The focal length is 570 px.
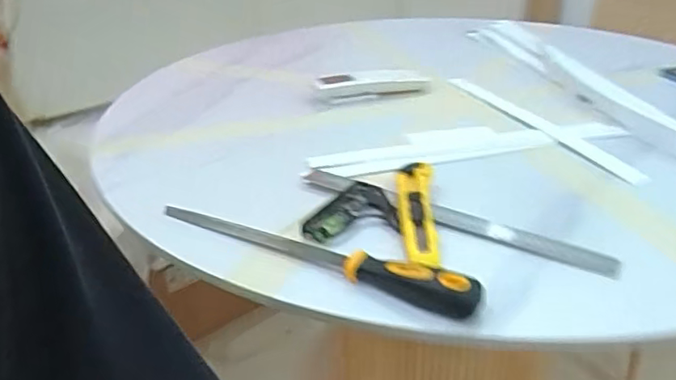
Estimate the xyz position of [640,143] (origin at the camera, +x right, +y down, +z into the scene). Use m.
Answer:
(0.351, -0.054, 0.644)

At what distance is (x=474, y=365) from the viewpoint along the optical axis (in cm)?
84.1

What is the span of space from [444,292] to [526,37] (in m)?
0.800

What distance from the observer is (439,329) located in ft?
1.317

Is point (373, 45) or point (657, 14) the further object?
point (657, 14)

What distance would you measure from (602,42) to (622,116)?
0.422 metres

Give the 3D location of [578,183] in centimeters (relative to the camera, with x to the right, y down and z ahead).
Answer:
(24.5, -0.7, 56.8)

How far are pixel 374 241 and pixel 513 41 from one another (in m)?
0.709

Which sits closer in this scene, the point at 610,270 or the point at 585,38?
the point at 610,270

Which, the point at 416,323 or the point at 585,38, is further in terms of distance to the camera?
the point at 585,38

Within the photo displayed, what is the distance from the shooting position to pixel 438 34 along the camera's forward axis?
3.792 feet

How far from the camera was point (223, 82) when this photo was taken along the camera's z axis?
2.966 ft

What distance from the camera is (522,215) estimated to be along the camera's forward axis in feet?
1.685

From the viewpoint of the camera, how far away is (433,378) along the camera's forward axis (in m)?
0.864

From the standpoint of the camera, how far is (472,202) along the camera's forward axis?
0.551 m

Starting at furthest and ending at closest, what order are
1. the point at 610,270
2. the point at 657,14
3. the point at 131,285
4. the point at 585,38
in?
1. the point at 657,14
2. the point at 585,38
3. the point at 610,270
4. the point at 131,285

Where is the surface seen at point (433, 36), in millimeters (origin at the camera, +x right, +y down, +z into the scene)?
(195, -312, 1151)

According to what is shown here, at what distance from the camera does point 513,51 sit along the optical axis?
1.011 meters

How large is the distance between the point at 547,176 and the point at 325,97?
34.1cm

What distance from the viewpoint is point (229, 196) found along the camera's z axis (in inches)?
25.07

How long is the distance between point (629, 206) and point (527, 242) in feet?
0.429

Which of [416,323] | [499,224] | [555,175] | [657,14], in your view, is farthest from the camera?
[657,14]

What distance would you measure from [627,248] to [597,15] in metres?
1.044
